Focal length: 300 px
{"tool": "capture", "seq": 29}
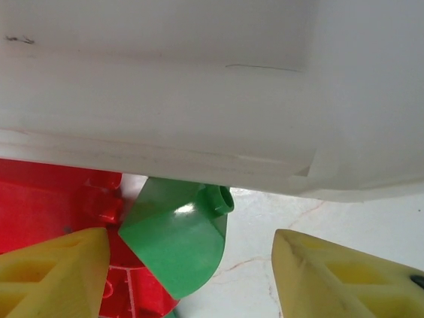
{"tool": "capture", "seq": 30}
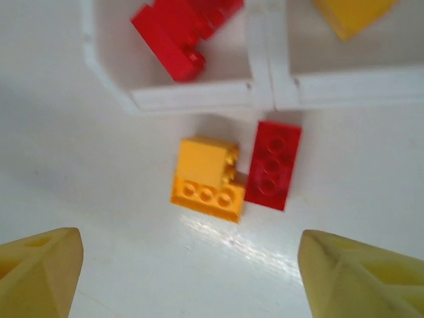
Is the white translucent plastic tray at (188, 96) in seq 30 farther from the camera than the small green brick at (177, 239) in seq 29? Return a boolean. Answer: True
